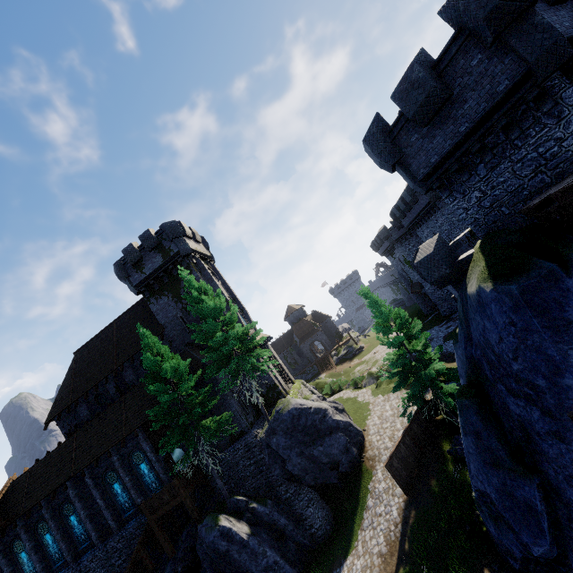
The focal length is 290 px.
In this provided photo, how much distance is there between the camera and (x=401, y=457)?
57.3 ft

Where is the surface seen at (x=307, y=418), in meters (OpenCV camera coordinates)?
(1.49, 9.36, 20.30)

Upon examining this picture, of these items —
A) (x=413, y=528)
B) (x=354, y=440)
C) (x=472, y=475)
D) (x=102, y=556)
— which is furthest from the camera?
(x=102, y=556)

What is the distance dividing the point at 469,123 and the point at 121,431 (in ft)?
101

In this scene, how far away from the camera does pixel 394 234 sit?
4712 centimetres

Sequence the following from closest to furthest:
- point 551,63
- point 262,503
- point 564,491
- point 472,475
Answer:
point 551,63, point 564,491, point 472,475, point 262,503

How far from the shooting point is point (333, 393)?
39062mm

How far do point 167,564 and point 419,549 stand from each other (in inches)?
719

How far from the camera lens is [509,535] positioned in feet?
34.9

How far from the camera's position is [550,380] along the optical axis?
8414 mm

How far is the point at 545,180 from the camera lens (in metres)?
9.62

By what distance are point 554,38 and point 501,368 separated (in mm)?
9986

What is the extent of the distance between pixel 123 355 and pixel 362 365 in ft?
124

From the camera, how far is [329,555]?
17.9m

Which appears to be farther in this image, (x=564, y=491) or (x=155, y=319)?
(x=155, y=319)

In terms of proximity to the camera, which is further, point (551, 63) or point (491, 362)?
point (491, 362)

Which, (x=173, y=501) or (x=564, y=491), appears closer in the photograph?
(x=564, y=491)

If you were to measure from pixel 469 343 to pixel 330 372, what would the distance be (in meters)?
44.6

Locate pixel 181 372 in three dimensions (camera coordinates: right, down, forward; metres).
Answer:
(-7.53, 6.19, 20.52)

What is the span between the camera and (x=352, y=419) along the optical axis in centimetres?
2581

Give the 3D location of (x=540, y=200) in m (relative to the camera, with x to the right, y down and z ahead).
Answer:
(7.25, -2.47, 8.19)

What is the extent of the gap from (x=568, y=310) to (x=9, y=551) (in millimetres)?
42917

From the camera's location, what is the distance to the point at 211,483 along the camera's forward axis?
22.4 m
